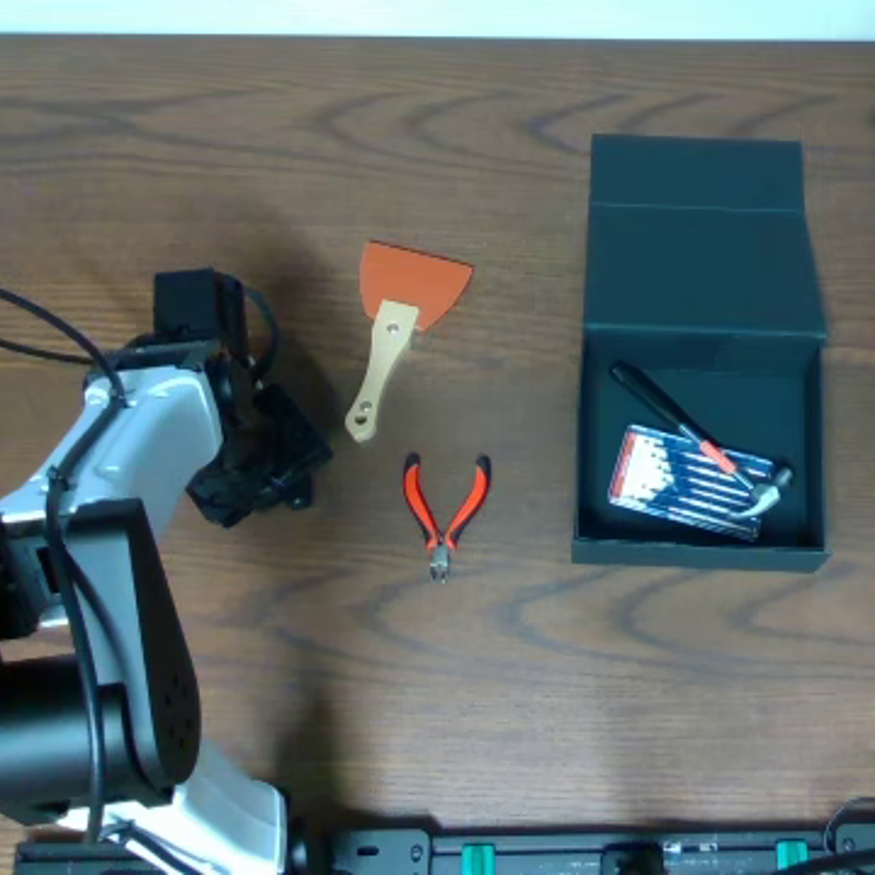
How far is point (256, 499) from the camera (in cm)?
83.0
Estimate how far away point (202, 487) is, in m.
0.825
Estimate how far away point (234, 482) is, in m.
0.803
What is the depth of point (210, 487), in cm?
82.5
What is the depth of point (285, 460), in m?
0.830
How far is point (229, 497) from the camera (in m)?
0.823
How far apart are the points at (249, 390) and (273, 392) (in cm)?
13.2
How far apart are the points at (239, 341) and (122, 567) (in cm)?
32.6
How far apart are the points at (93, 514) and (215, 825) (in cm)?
21.5
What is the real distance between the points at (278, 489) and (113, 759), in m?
0.399
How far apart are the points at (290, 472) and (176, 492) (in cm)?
24.5
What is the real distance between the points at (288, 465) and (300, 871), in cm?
28.9
